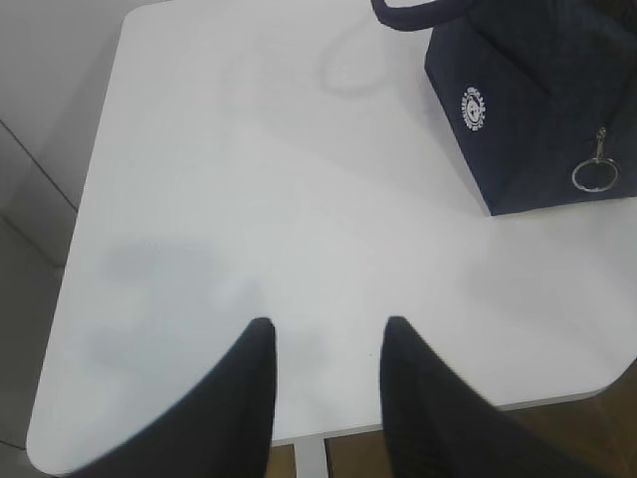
The camera is separated from the point at <491, 178> by 37 cm.
The scene depth at the point at <528, 453> is 7 cm.
Of the point at <610, 195> and the point at <71, 171>, the more distant from the viewpoint is the point at <71, 171>.
Looking at the point at <430, 297> and the point at <378, 112>, the camera sits closer to the point at <430, 297>.
From the lens, the point at <142, 421> is about 33 cm away.
The point at <378, 112> and the point at <71, 171> sit about 54 cm from each other.
Measured point to point, the point at <430, 297> and the point at <142, 421> are 22 cm apart.
